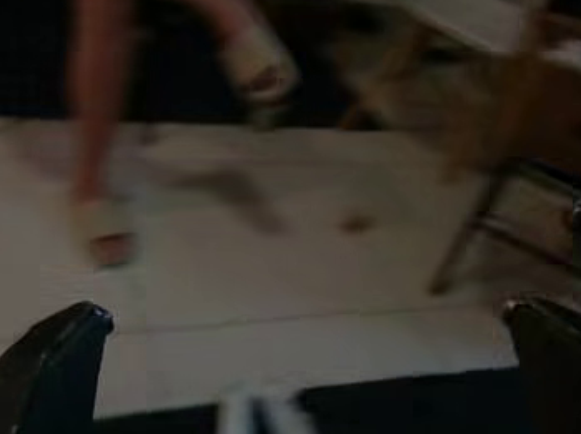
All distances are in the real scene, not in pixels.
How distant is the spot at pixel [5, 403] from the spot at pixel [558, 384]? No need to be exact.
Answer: 7 cm
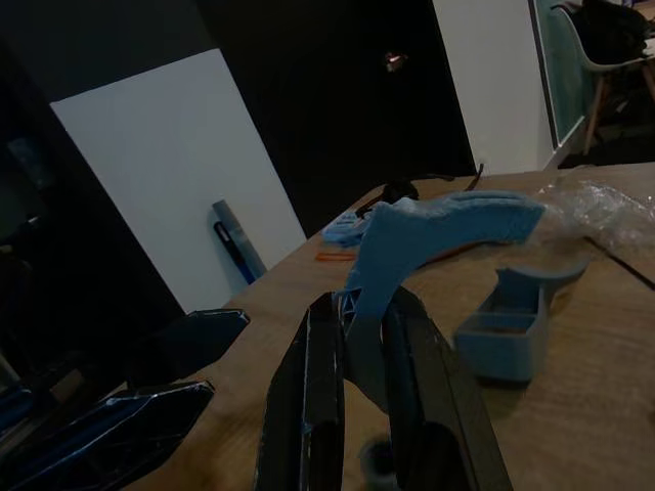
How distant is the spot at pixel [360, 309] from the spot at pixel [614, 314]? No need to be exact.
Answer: 25 cm
